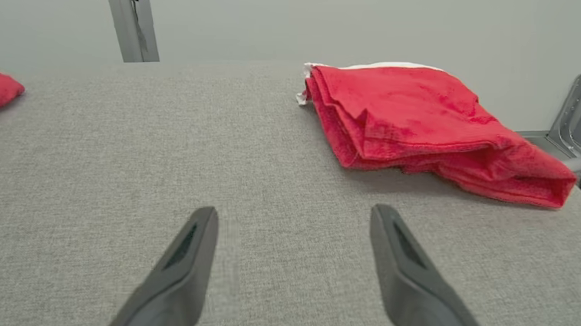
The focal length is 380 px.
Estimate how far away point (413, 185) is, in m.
0.262
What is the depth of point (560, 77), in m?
0.789
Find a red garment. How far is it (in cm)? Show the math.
Location: (406, 120)
Opposite edges: (312, 101), (540, 149)
Apparent size = √((540 - 312)² + (149 - 101)²) = 233 px
True size ≈ 15.6 cm
Distance from the camera = focal length × true size / apparent size = 380 × 15.6 / 233 = 25.4 cm
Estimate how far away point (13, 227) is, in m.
0.204
